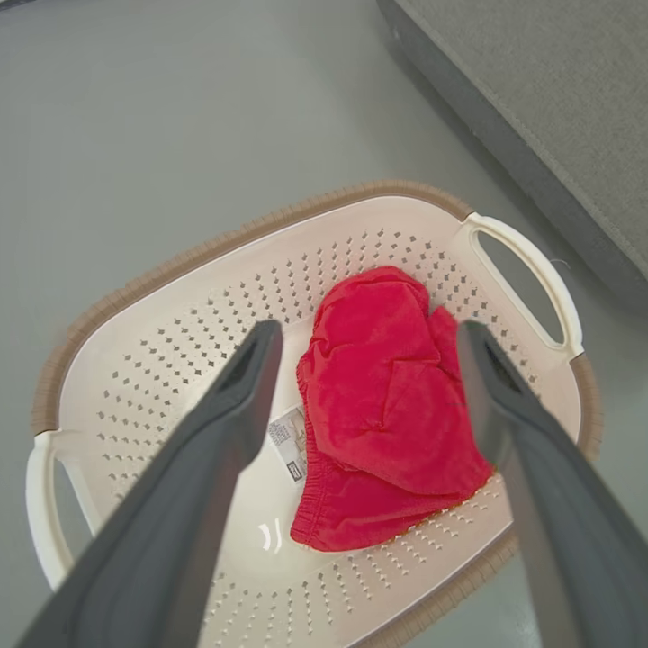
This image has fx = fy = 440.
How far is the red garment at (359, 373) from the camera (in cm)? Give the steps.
True size ≈ 17.8 cm
Edge pixels: (338, 284), (399, 532)
Size in the image = sqrt((399 - 338)^2 + (532 - 284)^2) = 255 px
Depth = focal length * true size / size in the image = 440 * 17.8 / 255 = 30.7 cm
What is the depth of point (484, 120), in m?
0.366
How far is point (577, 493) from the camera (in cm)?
6.5
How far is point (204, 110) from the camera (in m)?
0.459
